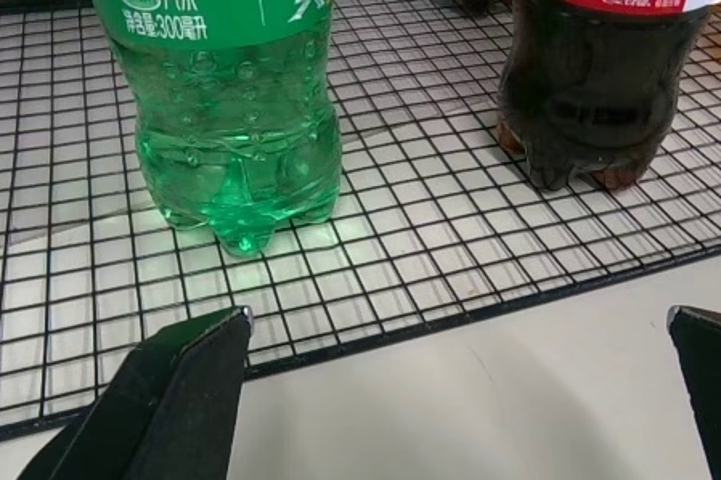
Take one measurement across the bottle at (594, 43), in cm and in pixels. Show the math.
Actual span ≈ 5.3 cm
Edges: (515, 32), (686, 56)
Apparent span = √((686 - 515)² + (56 - 32)²) = 173 px
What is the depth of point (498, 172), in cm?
23.8
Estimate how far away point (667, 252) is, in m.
0.211
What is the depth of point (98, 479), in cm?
6.1
